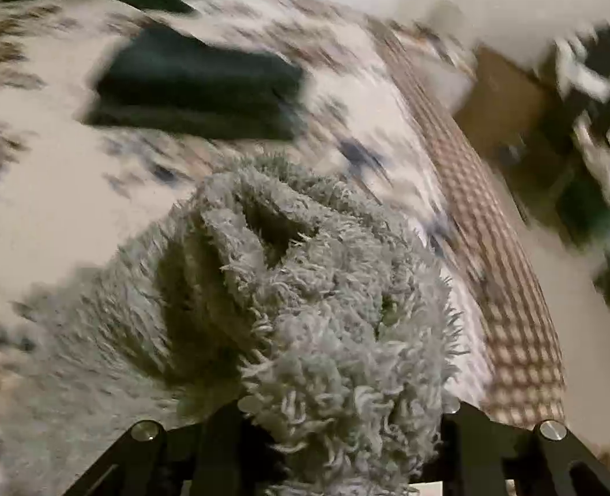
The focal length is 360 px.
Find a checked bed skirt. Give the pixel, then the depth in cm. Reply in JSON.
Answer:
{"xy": [504, 256], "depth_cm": 51.3}

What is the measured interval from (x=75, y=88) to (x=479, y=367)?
0.775 metres

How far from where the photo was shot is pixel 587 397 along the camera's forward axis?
114.0cm

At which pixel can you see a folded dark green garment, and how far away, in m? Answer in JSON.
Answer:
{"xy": [199, 89], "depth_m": 0.446}

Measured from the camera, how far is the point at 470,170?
25.92 inches

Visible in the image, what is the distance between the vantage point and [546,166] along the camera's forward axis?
5.642 feet

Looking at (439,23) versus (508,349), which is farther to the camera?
(439,23)

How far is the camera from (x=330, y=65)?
78.7cm

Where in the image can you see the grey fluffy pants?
(320,303)

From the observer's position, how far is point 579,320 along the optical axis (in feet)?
4.743

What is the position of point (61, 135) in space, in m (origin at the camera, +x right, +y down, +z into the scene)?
(-0.376, -0.164, 0.420)

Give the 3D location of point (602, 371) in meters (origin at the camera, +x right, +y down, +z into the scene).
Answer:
(1.528, 0.669, 1.256)

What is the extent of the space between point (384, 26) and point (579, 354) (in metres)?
1.885

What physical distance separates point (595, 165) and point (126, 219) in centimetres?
173.6

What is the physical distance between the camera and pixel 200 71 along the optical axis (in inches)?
17.16

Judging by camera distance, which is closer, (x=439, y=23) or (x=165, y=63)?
(x=165, y=63)

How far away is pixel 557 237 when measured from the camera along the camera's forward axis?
184.2 cm

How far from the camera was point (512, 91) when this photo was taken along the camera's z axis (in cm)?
162.9

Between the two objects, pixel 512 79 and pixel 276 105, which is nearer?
pixel 276 105

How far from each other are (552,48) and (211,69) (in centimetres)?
225.6
